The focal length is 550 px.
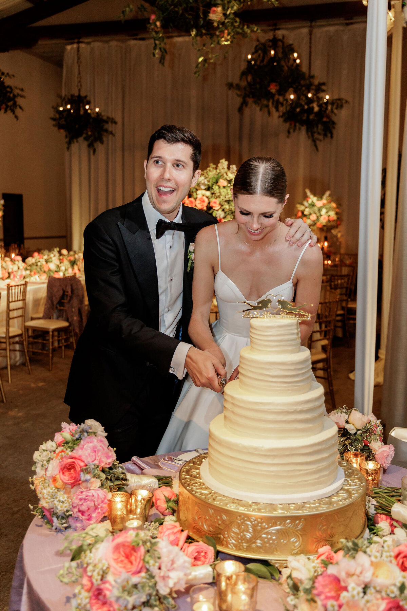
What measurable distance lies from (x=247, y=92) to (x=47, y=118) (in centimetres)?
579

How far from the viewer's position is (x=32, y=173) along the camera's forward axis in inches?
507

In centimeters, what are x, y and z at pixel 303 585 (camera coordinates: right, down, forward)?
(19, 54, 105)

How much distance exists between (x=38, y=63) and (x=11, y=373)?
9.33 m

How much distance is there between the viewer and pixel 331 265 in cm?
909

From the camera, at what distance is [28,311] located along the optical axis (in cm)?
695

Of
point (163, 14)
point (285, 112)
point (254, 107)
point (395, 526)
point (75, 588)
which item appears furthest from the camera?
point (254, 107)

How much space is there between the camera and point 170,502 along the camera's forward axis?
147 centimetres

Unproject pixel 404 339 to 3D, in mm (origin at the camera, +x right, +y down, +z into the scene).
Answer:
(1314, 223, 3572)

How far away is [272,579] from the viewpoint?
120 centimetres

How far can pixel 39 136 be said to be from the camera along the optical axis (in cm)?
1302

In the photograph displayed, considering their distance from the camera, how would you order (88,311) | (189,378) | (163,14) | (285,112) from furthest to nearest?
(285,112)
(88,311)
(163,14)
(189,378)

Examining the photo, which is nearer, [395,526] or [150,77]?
[395,526]

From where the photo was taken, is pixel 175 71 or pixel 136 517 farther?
pixel 175 71

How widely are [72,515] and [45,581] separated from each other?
19cm

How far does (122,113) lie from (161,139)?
36.5 feet

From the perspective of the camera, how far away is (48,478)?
1429 millimetres

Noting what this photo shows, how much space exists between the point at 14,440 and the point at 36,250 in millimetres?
6739

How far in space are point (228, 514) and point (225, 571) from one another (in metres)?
0.15

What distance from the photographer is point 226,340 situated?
247cm

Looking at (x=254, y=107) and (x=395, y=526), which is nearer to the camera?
(x=395, y=526)

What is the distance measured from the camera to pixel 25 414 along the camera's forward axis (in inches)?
200

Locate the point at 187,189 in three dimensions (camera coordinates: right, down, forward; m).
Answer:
(-0.06, -0.46, 2.20)
